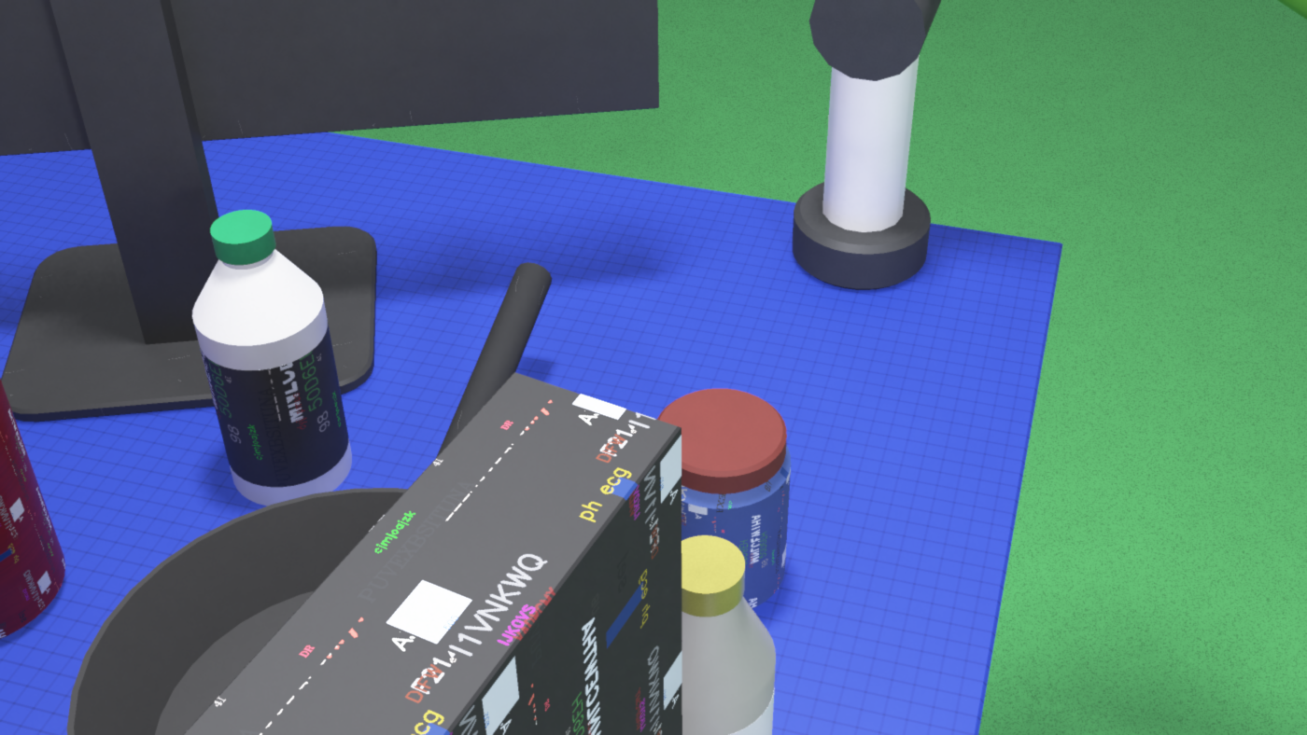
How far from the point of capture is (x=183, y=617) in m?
0.773

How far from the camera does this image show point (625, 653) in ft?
1.537

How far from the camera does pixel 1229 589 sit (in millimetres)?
1670

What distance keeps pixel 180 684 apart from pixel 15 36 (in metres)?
0.363

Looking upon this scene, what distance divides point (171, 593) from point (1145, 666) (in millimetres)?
1116

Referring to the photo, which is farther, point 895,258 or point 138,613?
point 895,258

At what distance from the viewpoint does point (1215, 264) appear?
2122 mm

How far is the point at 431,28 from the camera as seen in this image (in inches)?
34.64

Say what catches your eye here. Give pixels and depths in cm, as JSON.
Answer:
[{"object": "monitor", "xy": [251, 86], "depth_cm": 88.9}]

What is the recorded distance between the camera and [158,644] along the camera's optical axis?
759 mm

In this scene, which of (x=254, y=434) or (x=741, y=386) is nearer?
(x=254, y=434)

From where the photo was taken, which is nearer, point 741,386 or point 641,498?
point 641,498

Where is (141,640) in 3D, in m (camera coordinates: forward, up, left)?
(0.752, -0.130, 0.244)

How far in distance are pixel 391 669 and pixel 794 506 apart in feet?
1.612

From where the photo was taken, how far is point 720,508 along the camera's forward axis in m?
0.744

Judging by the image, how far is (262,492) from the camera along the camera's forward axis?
33.78 inches

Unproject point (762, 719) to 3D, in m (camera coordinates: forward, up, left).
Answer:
(0.627, -0.140, -0.043)

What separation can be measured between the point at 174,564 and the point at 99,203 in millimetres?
418
